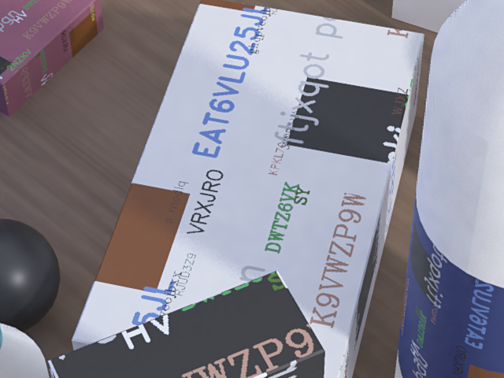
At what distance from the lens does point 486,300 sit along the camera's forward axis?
59.2 centimetres

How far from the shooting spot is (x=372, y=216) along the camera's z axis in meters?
0.72

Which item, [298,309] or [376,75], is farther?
[376,75]

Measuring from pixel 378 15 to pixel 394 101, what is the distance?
0.14 m

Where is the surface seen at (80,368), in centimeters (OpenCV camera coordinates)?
(-5.8, 6.1, 52.3)

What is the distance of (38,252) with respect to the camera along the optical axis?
28.66 inches

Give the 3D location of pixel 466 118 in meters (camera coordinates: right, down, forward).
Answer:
(0.074, -0.024, 0.530)

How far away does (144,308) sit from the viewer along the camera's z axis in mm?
688

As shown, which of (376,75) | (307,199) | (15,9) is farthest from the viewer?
(15,9)

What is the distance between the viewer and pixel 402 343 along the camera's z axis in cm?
67.9

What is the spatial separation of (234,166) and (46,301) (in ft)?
0.36

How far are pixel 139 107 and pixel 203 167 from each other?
0.12 m

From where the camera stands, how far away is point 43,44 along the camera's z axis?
2.760 ft

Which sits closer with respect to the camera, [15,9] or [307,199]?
[307,199]

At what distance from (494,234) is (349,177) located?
0.18 metres

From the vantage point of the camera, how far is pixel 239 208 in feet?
2.37

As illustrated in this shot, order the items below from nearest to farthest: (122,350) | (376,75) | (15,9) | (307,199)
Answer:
(122,350)
(307,199)
(376,75)
(15,9)

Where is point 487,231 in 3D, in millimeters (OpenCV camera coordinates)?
(86, 16, 561)

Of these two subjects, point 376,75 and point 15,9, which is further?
point 15,9

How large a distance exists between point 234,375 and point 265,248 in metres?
0.19

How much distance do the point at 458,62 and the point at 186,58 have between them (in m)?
0.27

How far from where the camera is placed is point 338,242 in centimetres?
70.9

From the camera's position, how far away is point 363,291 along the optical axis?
0.71 m
